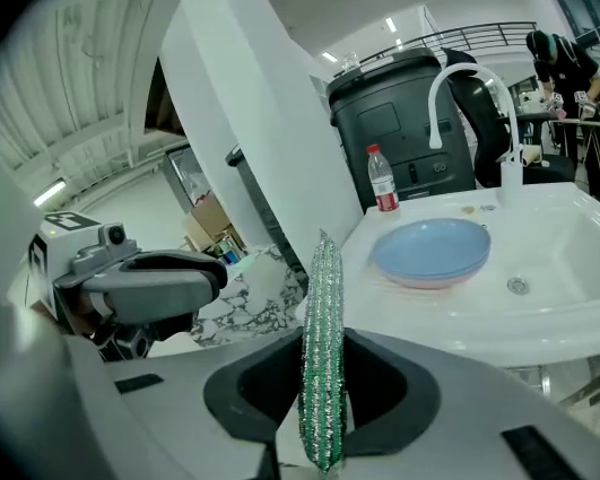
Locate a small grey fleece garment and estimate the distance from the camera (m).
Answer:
There isn't a small grey fleece garment in this view.
distance camera the surface at (307,151)
Answer:
It's 0.439 m away.
Camera distance of the surface at (385,175)?
Answer:
I'd estimate 0.417 m.
Find the distance between the red-labelled bottle and the camera.
Answer:
Maybe 0.439 m.
